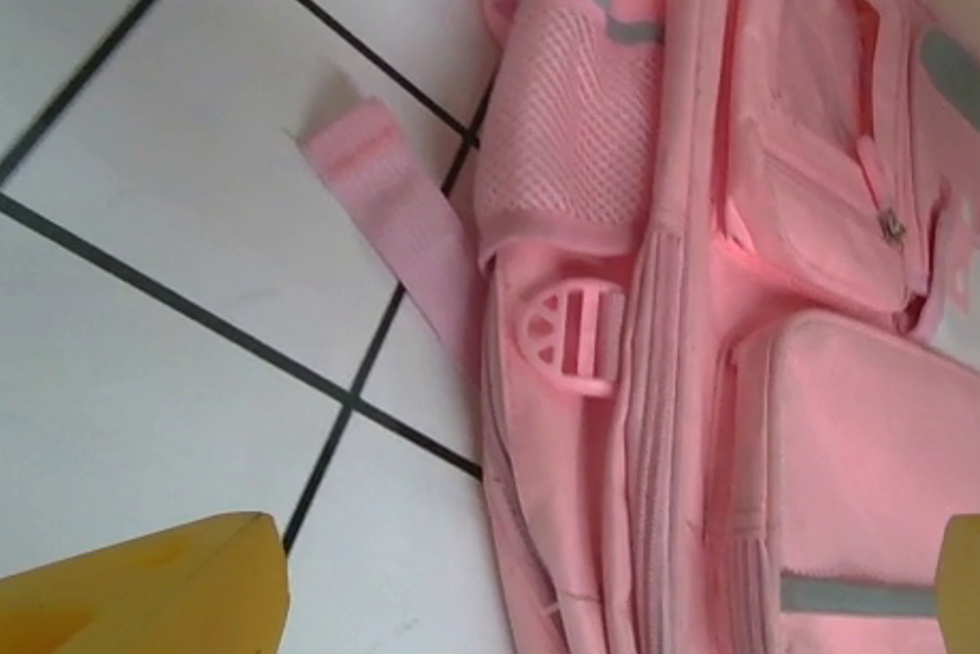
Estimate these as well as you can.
Is the backpack seen at <814, 373> positioned less than 400 mm from the arm's fingertips? (Y/N) -> Y.
What is the projected distance from the fingertips to the loose pink strap seen at <399, 211> along the approach direction? Measure in mm. Number only. -> 158
Which direction, left or right, aligns the end effector with the loose pink strap seen at <399, 211>? -> left
